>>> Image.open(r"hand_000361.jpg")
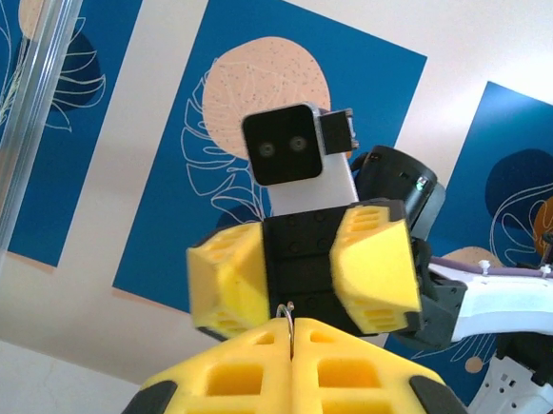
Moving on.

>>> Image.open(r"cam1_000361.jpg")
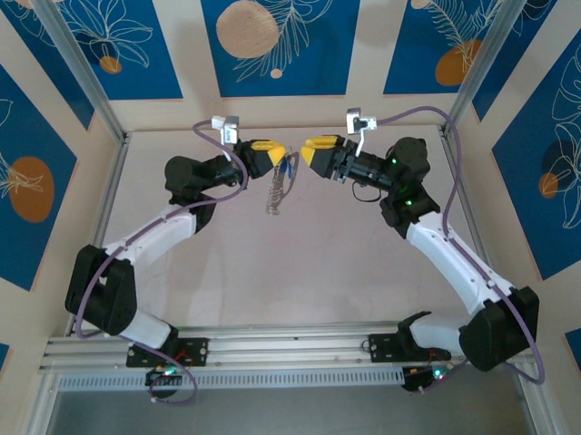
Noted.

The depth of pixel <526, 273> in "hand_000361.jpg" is 0.390m.
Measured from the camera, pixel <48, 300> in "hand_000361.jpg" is 0.735m away.
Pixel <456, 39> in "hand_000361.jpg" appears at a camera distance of 0.679m.
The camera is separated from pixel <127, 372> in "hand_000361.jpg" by 0.747m.
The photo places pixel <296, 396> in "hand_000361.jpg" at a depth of 0.061m.
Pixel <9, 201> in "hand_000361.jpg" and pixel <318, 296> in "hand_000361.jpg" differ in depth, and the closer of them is pixel <318, 296> in "hand_000361.jpg".
